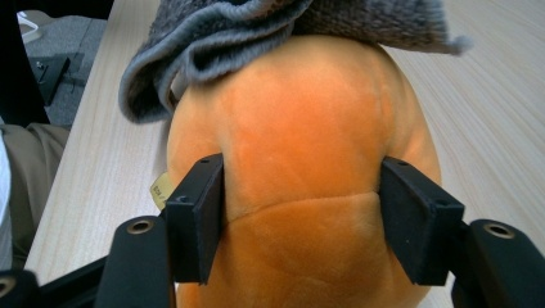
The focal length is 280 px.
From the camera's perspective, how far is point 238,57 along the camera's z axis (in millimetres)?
91

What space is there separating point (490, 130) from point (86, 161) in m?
0.303

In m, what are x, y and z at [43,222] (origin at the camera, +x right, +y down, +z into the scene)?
(-0.125, 0.038, 0.152)

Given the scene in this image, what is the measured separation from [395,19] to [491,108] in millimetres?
214

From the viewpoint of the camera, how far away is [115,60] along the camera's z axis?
0.789 ft

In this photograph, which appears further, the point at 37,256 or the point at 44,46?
the point at 44,46

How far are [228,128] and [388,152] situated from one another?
5.3 cm

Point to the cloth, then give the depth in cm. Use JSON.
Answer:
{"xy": [257, 26], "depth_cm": 8.8}

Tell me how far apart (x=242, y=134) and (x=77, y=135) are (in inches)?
6.41

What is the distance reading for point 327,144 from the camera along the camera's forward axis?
0.082 meters

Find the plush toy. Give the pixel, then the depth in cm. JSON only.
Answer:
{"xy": [302, 127], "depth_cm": 8.2}

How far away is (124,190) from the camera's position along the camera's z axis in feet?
0.548

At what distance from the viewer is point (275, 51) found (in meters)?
0.091

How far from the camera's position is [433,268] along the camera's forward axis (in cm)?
6.8

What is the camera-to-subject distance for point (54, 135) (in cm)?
28.3

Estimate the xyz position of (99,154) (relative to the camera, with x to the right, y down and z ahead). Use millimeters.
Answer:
(-113, 0, 181)

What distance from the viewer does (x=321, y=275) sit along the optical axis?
0.080 m

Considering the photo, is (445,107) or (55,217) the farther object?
(445,107)
